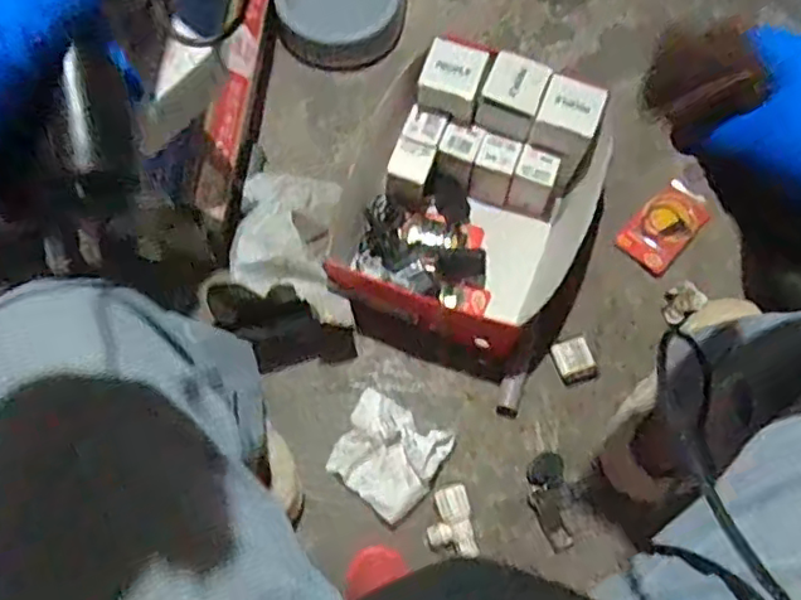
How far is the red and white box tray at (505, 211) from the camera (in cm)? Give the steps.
Opposite edges: (552, 68), (423, 333)
Real span ≈ 33.8 cm
Span in the image = √((552 − 423)² + (333 − 68)²) = 295 px
Focal length ≈ 700 px
Depth = focal length × real span / span in the image = 700 × 33.8 / 295 = 80.2 cm
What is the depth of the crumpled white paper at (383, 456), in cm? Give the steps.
Opposite edges: (442, 429), (387, 524)
Real span ≈ 11.9 cm
Span in the image = √((442 − 387)² + (524 − 429)²) = 110 px
Depth = focal length × real span / span in the image = 700 × 11.9 / 110 = 75.7 cm
